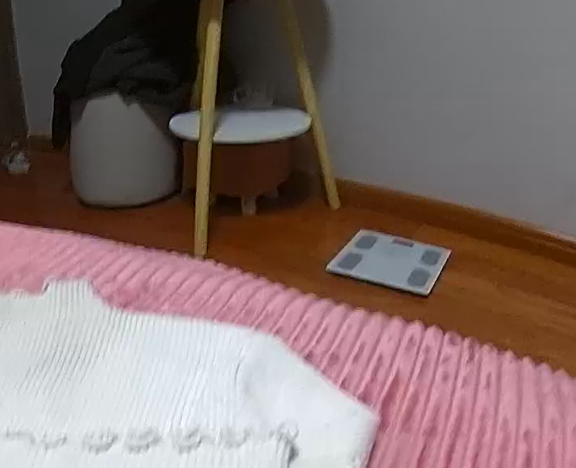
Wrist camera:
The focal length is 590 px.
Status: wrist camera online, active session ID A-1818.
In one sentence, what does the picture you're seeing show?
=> It shows a white knit sweater on a pink ridged bedspread, with a wooden-legged stand, a container topped with dark fabric and a flat scale on the wooden floor behind.
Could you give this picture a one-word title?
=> Bedroom
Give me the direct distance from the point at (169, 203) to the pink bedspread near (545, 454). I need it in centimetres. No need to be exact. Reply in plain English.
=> approx 171 cm
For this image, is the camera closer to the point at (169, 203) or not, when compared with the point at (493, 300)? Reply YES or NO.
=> NO
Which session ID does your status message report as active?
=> The active session ID is A-1818.
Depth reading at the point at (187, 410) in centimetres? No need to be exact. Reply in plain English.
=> It's roughly 27 cm from the lens.
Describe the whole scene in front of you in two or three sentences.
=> A white ribbed knit sweater lies on a pink, ridged bedspread in the foreground. Beyond it, on a brown wooden floor, there is a stand with light wooden legs and a round white shelf, next to a pale bin-like container with dark fabric heaped on top. A flat, light-coloured scale with four grey pads sits on the floor near a grey wall.
